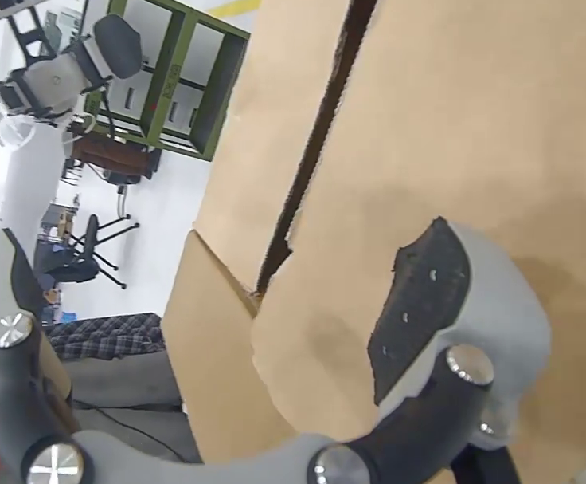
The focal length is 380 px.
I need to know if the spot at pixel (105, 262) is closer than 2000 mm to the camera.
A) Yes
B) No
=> B
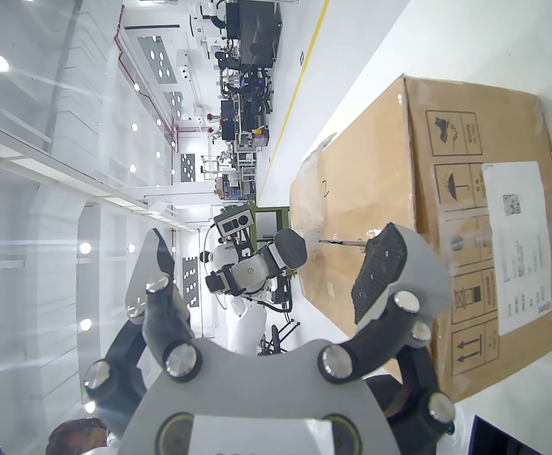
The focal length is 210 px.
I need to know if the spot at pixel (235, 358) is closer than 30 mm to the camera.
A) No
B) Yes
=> A
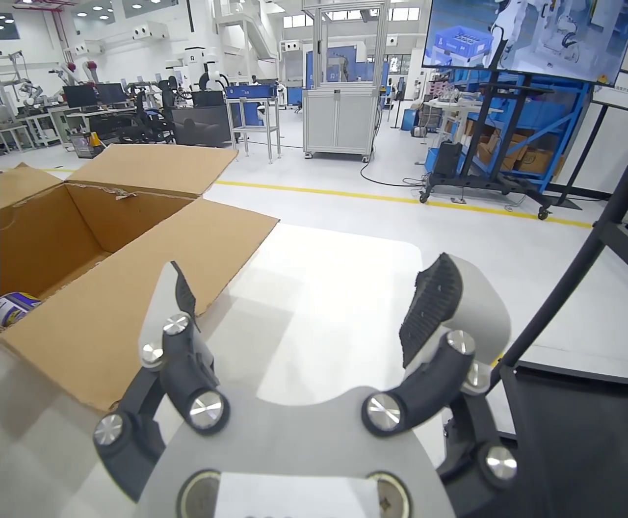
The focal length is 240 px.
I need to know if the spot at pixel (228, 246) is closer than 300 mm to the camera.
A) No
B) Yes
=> B
